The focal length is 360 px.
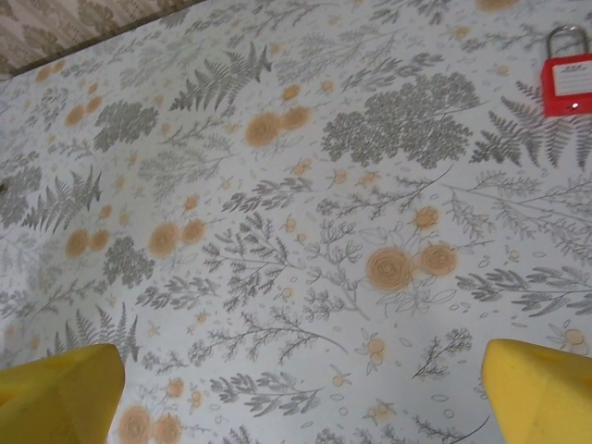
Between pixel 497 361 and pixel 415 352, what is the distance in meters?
0.21

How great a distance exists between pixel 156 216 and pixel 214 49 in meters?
0.25

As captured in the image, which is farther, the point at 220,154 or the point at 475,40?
the point at 220,154

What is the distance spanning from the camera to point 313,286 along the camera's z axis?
334 millimetres

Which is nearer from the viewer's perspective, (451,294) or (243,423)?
(451,294)

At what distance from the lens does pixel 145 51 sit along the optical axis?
22.54 inches

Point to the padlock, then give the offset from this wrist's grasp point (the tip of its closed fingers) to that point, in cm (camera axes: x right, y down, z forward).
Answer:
(567,79), offset (22.0, -15.3, 20.0)

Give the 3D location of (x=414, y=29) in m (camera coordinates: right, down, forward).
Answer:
(0.127, -0.211, 0.392)

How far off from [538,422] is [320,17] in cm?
48.3

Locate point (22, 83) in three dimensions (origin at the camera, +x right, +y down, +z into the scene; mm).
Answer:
(-535, -267, 692)

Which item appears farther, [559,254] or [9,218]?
[9,218]

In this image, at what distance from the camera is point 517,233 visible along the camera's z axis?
28.6cm

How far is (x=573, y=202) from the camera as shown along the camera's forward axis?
0.914 ft

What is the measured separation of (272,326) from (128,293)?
189mm

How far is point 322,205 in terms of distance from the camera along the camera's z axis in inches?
14.15

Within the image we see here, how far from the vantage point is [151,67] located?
55.0 centimetres

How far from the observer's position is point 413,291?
300 millimetres

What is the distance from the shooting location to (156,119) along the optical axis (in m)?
0.50
